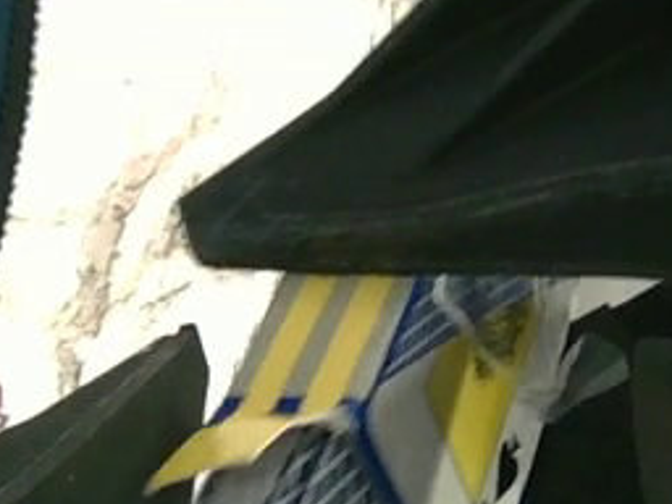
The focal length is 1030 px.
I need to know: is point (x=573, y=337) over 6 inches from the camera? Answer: Yes
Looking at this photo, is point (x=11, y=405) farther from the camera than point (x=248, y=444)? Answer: Yes
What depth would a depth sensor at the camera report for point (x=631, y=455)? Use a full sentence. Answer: Point (x=631, y=455) lies at roughly 6.8 inches from the camera.
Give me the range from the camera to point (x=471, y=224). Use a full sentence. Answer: The depth of point (x=471, y=224) is 4.8 inches.
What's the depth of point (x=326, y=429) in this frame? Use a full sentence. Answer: The camera sees point (x=326, y=429) at a depth of 4.7 inches.
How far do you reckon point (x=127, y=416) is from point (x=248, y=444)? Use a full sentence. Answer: The actual distance between point (x=127, y=416) and point (x=248, y=444) is close to 0.5 inches.
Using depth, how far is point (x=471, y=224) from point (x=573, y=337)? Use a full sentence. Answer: Going straight from point (x=471, y=224) to point (x=573, y=337) covers 3.1 inches.
